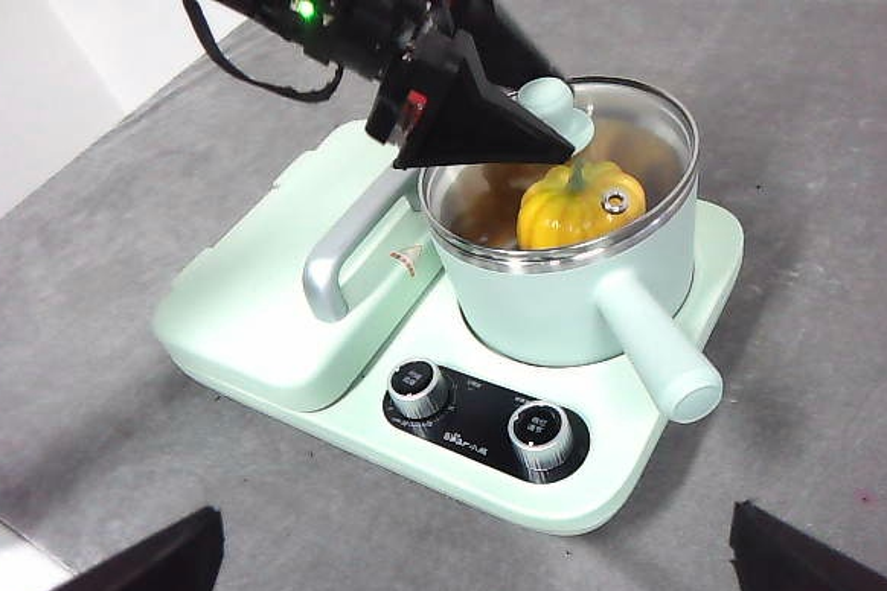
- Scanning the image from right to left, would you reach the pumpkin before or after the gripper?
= before
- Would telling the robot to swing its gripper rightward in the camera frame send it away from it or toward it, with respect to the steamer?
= toward it
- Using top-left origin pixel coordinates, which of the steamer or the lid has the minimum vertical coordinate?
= the lid
